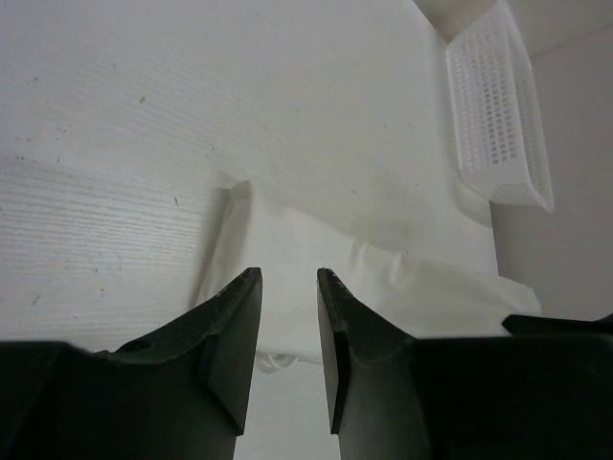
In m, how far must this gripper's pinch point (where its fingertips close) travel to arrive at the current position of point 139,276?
0.106

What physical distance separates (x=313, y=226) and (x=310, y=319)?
0.263 feet

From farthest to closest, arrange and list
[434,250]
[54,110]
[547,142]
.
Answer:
1. [547,142]
2. [434,250]
3. [54,110]

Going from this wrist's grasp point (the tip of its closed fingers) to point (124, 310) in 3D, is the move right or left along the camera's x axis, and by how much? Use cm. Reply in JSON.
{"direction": "left", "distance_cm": 9.0}

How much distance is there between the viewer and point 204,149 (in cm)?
25.6

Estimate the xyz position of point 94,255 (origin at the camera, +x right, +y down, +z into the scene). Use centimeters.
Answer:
(-10.8, 1.1, 19.5)

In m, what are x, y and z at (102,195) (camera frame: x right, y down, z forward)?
(-0.107, -0.022, 0.203)

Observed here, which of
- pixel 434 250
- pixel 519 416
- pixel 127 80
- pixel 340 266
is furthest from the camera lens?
pixel 434 250

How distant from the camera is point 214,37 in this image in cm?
27.7

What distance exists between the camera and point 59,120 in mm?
192

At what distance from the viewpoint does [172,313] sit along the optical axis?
0.222 meters

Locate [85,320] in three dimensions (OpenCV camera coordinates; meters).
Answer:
(-0.108, 0.043, 0.188)

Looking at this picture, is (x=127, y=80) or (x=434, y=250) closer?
(x=127, y=80)

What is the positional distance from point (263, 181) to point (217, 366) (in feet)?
0.732

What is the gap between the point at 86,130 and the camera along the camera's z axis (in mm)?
201

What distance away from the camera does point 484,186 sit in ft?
2.087

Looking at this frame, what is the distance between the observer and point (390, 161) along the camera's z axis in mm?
457

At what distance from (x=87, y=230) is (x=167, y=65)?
0.402ft

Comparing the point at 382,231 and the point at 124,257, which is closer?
the point at 124,257

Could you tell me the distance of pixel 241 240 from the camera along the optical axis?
0.269m

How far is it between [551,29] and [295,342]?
2.616ft

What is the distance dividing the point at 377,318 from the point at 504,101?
24.19 inches

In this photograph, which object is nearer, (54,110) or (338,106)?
(54,110)

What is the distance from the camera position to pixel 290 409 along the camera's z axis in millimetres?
280

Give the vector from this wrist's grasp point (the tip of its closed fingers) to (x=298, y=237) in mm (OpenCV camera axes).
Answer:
(4, -15, 165)

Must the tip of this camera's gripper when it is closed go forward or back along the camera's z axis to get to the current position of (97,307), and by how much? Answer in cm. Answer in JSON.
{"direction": "forward", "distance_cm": 4.3}

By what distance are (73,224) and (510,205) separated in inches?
31.67
